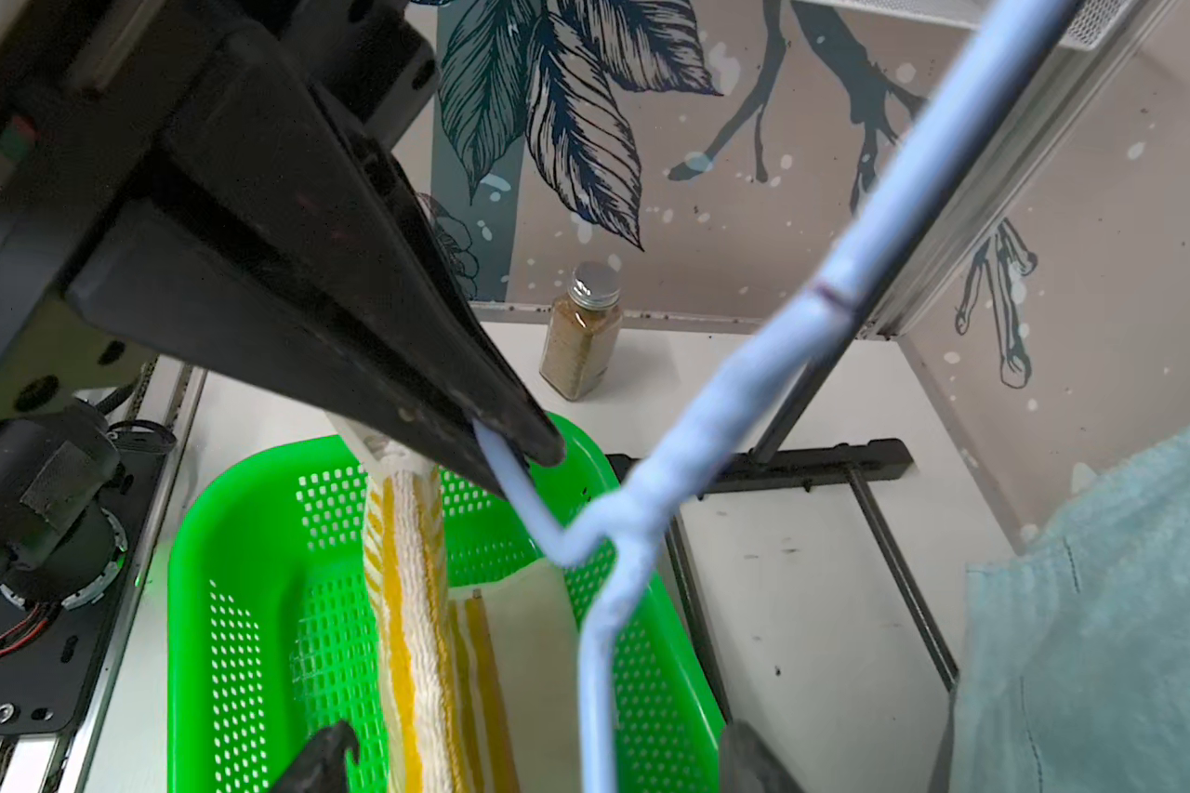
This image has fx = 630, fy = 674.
I'm curious, is the spice jar narrower than 90 millimetres?
=> Yes.
Compared with the spice jar, is the green basket @ <270, 612> on the right or the left in the picture?
=> Left.
The spice jar won't move. To reach it, does the green basket @ <270, 612> go up or down in the image?
=> Up.
